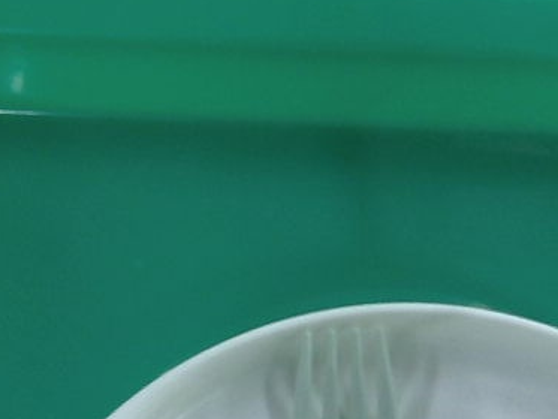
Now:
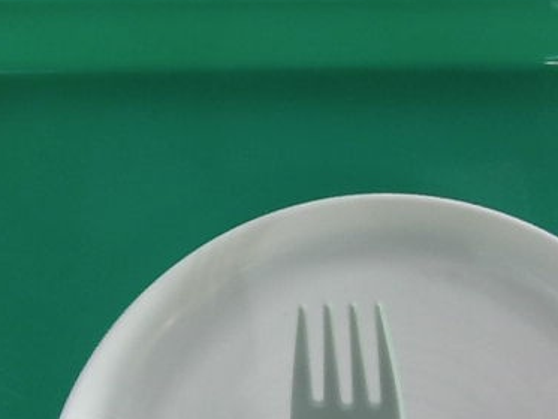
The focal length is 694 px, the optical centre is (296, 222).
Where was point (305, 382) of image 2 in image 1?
moved
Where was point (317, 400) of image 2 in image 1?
moved
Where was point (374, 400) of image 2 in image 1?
moved
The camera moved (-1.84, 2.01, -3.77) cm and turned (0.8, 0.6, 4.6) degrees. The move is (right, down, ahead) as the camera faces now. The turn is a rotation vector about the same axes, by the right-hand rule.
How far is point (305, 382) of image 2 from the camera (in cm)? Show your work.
Match in image 1: it moved, so can't triangulate
Depth by eye ≈ 16.8 cm
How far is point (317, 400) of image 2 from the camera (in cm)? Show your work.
Match in image 1: it moved, so can't triangulate
Depth by eye ≈ 16.3 cm
